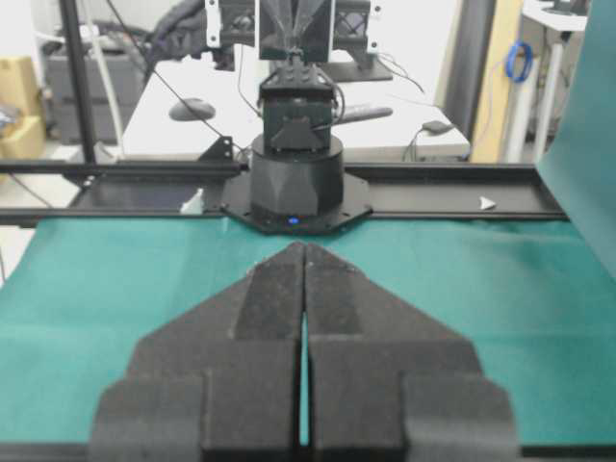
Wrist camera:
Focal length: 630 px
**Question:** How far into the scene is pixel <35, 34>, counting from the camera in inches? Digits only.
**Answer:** 130.5

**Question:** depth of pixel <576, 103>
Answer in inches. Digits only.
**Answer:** 28.2

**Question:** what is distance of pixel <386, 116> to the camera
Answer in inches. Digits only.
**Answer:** 49.4

